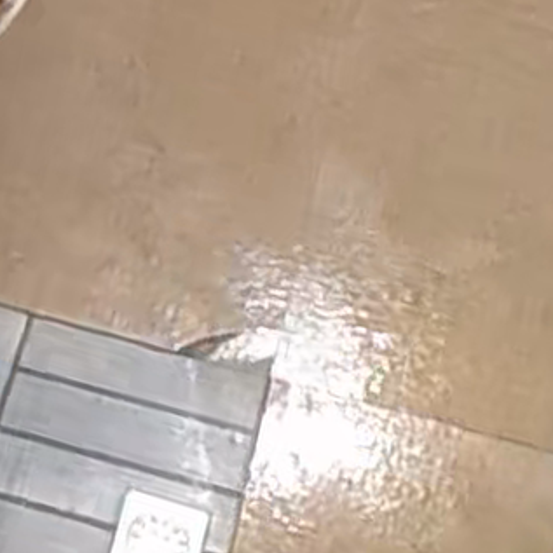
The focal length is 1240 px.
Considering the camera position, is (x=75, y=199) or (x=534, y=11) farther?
(x=534, y=11)

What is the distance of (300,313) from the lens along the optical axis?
1565 millimetres

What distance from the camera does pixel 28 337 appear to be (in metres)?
1.500

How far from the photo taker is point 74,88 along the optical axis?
159.3 cm

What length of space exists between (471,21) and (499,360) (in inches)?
19.01

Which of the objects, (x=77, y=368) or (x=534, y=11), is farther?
(x=534, y=11)

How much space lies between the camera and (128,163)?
1587 millimetres

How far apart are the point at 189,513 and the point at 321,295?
315 mm

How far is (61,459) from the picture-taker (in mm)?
1454

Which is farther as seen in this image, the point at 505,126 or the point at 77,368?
the point at 505,126

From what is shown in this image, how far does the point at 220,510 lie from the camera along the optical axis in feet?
4.838

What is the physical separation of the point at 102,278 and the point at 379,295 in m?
0.345

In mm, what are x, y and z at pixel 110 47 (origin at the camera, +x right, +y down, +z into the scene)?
(-217, -301, 1610)

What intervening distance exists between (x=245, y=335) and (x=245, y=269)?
0.087 meters

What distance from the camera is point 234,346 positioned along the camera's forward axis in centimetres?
154.0

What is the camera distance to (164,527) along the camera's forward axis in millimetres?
1450

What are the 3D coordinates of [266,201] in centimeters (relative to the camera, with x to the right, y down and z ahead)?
(-1.4, -9.6, 159.9)

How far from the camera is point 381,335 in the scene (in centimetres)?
156.1

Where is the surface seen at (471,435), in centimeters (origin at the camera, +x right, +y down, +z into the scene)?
(22.9, 18.7, 154.2)

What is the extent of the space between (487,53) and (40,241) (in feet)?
2.175

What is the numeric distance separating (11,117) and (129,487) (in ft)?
1.615
